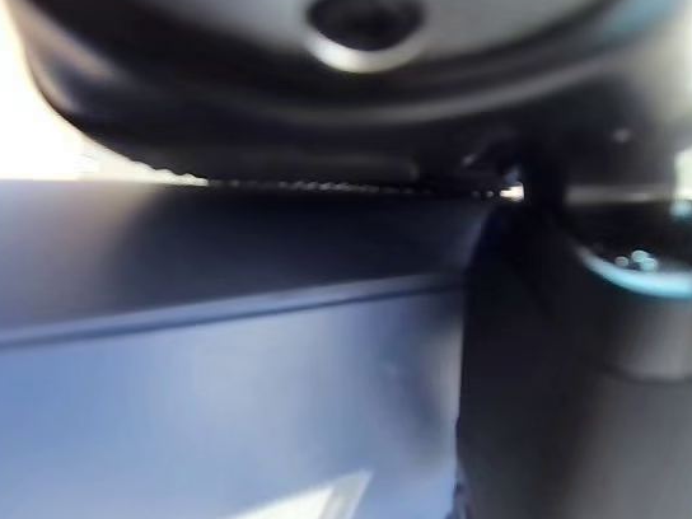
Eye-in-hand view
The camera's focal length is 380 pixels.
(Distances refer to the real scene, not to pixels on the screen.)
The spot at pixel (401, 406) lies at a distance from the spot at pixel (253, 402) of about 1.2 inches.
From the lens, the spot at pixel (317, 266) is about 2.6 inches away.
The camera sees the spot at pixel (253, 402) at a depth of 2.6 inches.
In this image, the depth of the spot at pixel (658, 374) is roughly 1.7 inches.
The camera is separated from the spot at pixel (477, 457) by 2.8 inches.
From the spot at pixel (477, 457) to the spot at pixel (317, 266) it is 1.9 inches.
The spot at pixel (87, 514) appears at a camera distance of 2.6 inches.
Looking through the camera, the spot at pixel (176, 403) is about 2.5 inches away.
